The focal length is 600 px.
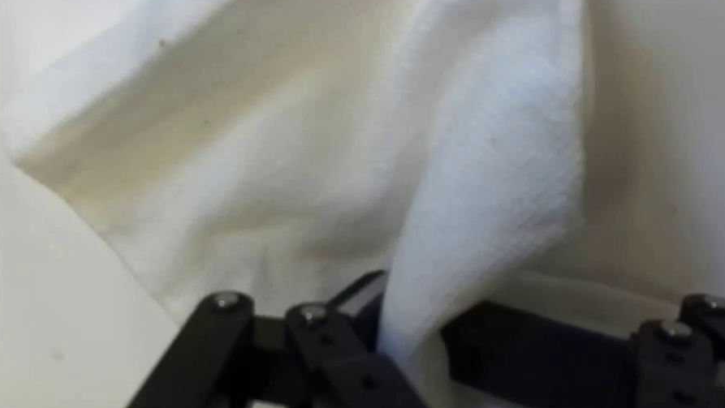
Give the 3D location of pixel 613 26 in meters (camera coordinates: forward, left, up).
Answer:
(0.170, -0.067, 0.048)

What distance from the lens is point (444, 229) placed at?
136 mm

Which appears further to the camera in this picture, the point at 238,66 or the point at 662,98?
the point at 662,98

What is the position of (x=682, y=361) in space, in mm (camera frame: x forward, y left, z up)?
(112, -57, -28)

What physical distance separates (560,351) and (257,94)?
9.5cm

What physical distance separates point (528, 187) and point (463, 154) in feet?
0.05

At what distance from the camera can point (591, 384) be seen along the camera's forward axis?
0.13 meters

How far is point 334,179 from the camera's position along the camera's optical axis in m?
0.16

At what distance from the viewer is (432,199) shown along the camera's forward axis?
0.14m

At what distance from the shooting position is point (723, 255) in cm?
18.0

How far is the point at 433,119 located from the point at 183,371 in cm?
8.5

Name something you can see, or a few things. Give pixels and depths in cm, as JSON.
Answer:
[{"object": "cloth", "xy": [303, 143], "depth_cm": 15.5}]

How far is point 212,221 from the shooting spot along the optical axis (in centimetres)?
15.8

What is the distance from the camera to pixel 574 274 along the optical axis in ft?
0.59

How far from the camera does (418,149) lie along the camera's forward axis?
152 millimetres

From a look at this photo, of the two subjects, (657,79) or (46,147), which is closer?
(46,147)

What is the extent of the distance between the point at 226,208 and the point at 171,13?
51mm

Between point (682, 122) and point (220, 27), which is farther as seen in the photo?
point (682, 122)
